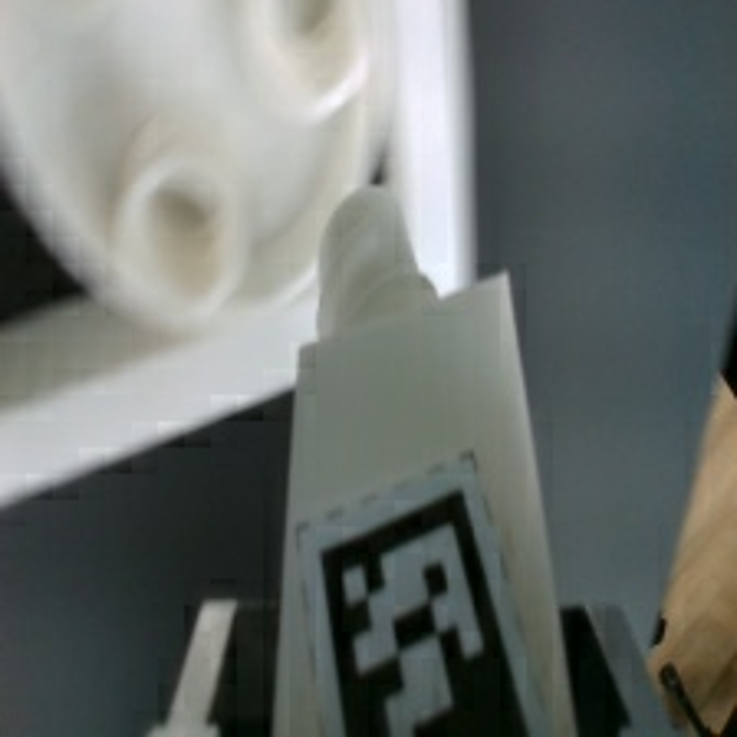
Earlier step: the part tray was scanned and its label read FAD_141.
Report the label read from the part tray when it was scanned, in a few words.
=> The label was FAD_141
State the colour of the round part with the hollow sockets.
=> The round part with the hollow sockets is white.
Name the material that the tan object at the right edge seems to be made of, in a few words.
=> Light-coloured wood
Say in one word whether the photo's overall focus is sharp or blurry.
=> Blurry
Compute the depth of the spot located at (199, 149) in camera coordinates.
=> 164 mm
